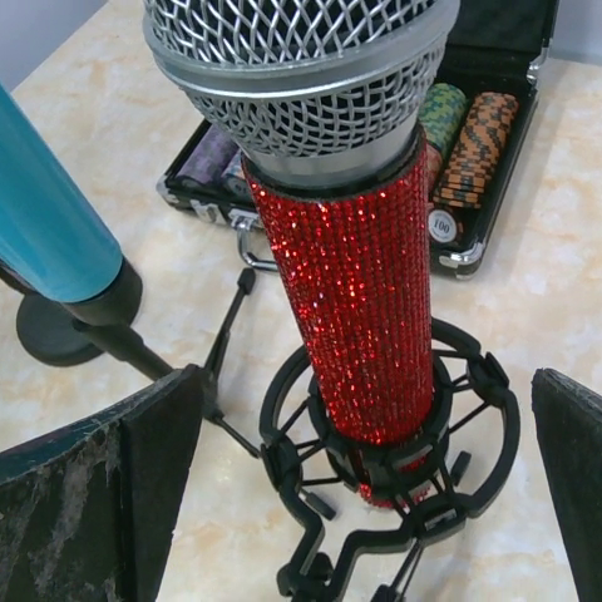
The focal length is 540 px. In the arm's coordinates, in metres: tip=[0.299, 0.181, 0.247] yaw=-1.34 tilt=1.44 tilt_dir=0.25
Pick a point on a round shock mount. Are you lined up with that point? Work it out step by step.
Round shock mount: pixel (401, 475)
Going straight down, the gripper lands at: (367, 380)
Gap right in the image ≈ 0.002 m
Gap up in the image ≈ -0.011 m
Image right, in the arm's axes = (cos(yaw), sin(yaw)) = (cos(-1.34), sin(-1.34)) = (0.229, -0.973)
Image up, in the arm's axes = (-sin(yaw), cos(yaw)) = (0.973, 0.229)
Move = gap right · image right + gap up · image up = 0.002 · (0.229, -0.973) + (-0.011) · (0.973, 0.229) = (-0.010, -0.004) m
Target = tip + move = (0.299, 0.181) + (-0.010, -0.004) = (0.289, 0.177) m
Length of the move = √((-0.010)² + (-0.004)²) = 0.011 m
Lined up (within 0.02 m)? 0.011 < 0.02, so yes
